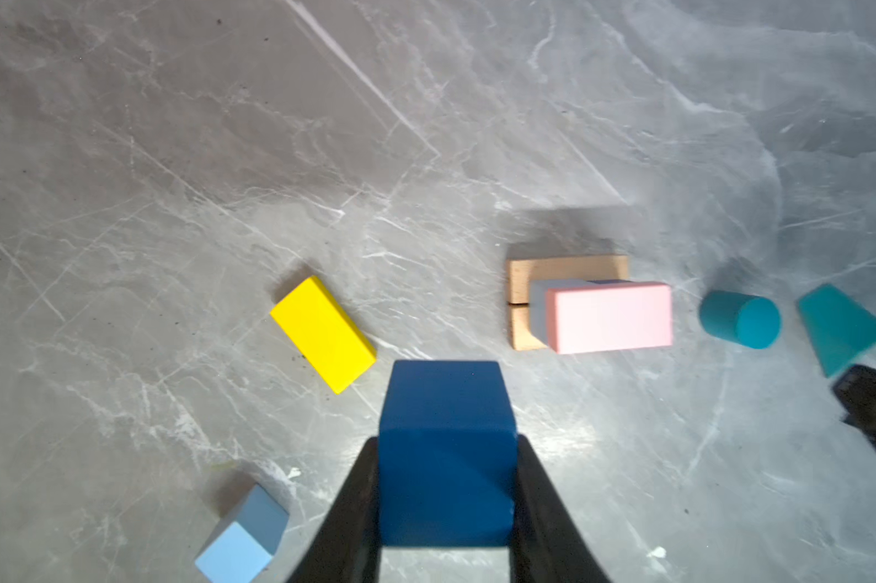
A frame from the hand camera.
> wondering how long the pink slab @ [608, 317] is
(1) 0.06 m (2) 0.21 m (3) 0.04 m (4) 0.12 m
(1) 0.06 m
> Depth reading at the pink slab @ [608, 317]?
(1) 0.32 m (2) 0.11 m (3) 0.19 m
(3) 0.19 m
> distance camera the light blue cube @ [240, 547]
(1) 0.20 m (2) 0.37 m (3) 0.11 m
(1) 0.20 m
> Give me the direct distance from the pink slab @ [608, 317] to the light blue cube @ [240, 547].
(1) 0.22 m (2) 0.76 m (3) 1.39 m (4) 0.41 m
(1) 0.22 m
